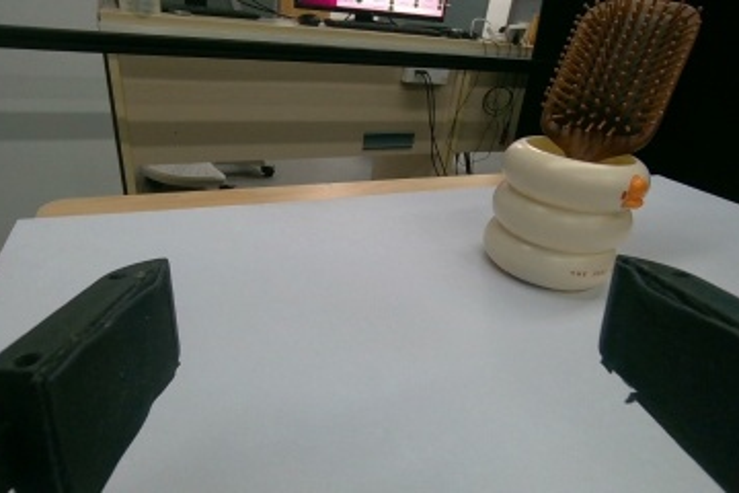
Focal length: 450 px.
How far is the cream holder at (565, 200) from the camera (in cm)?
32.2
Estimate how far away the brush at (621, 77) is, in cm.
31.7
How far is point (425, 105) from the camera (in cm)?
161.4
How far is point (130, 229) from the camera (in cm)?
36.4
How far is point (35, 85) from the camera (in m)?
1.118
